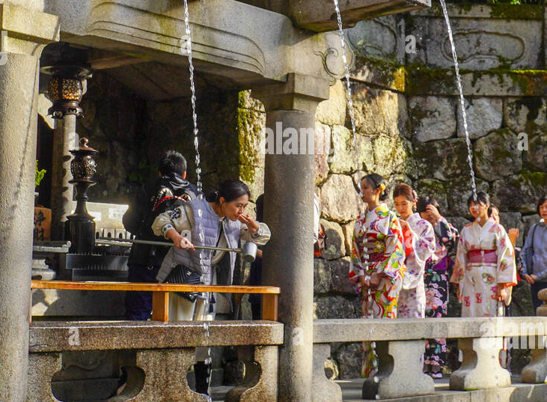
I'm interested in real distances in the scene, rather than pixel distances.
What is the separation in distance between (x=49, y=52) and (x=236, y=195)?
8.47 ft

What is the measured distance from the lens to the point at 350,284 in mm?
10405

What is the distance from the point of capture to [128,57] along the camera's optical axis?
750 centimetres

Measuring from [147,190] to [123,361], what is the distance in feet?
6.23

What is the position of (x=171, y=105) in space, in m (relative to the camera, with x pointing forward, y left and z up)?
(9.45, 1.00, 0.95)

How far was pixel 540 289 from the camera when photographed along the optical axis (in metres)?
10.1

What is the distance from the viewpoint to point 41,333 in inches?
207

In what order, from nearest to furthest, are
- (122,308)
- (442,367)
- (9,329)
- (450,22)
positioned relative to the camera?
(9,329) < (122,308) < (442,367) < (450,22)

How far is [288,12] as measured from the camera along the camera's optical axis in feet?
22.6

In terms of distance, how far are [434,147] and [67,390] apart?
576 centimetres

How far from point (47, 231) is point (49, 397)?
364 centimetres

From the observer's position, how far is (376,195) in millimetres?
8526

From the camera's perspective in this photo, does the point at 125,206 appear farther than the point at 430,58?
No

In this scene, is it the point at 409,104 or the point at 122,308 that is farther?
the point at 409,104

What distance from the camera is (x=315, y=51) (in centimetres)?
702

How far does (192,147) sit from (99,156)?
35.6 inches

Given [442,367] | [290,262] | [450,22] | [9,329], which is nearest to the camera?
[9,329]

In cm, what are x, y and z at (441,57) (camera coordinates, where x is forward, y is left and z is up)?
(1182, -210, 179)

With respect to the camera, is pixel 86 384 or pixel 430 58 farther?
pixel 430 58

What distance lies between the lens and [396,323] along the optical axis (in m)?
7.19

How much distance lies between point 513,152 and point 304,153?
5.56 meters

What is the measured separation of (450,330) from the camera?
303 inches

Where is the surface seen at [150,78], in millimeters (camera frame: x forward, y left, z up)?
(9189, 1177, 1178)
